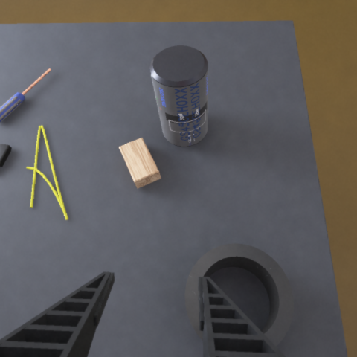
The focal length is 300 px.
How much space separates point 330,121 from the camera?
4.094 feet

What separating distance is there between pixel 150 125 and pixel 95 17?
1557mm

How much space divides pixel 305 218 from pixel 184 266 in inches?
6.24

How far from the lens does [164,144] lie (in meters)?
0.438

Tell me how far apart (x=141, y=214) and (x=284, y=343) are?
0.214m

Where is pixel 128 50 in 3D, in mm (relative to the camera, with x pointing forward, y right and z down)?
(542, -89, -226)

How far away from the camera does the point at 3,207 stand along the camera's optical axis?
410mm

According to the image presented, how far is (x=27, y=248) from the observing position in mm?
380

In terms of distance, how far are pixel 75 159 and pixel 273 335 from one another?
333 millimetres

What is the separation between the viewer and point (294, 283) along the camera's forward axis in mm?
334

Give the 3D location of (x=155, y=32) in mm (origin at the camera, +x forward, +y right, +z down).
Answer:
(561, -41, -269)

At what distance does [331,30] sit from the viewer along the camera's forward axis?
4.974 feet

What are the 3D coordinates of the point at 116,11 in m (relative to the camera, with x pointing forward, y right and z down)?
(1.728, -0.345, -0.948)

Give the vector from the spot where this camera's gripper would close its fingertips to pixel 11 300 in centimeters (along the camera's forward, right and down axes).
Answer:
(22.1, -18.0, 9.6)

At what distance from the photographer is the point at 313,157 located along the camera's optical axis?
40.8cm

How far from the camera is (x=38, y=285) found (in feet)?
1.170

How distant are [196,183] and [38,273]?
8.67 inches

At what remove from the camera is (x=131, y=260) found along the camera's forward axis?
361 mm

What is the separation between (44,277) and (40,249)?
37 mm
